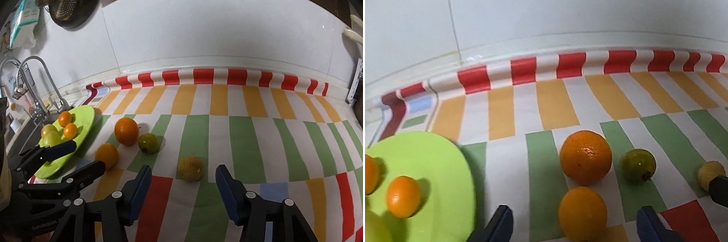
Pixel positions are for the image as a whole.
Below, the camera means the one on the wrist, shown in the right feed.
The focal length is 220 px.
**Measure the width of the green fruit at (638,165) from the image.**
approximately 2.9 centimeters

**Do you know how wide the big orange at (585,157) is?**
approximately 4.0 centimeters

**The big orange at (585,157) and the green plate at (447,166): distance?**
approximately 11.9 centimeters

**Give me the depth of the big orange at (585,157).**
approximately 16.0 centimeters

